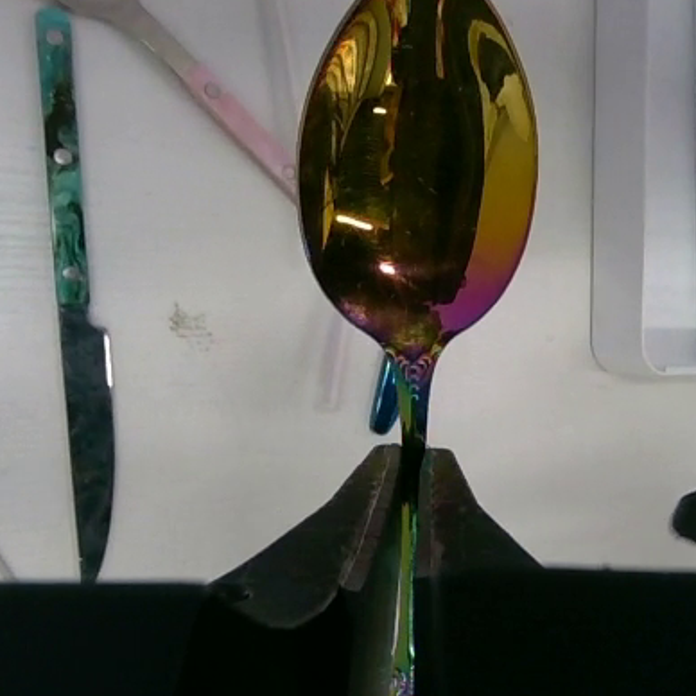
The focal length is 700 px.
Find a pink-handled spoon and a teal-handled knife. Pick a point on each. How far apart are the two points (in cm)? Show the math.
Pink-handled spoon: pixel (207, 76), depth ≈ 30.1 cm
Teal-handled knife: pixel (72, 300), depth ≈ 27.9 cm
Gap in the image plane ≈ 11.0 cm
Depth gap = 30.1 - 27.9 = 2.2 cm
Distance = √(gap in the image plane² + depth gap²) = √(11.0² + 2.2²) = 11.2 cm
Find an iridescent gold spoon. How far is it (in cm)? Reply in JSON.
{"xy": [418, 147], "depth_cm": 12.1}
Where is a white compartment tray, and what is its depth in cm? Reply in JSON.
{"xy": [639, 158], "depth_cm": 39.1}
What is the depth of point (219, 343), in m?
0.311
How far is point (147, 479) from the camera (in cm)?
29.9
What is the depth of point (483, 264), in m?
0.128
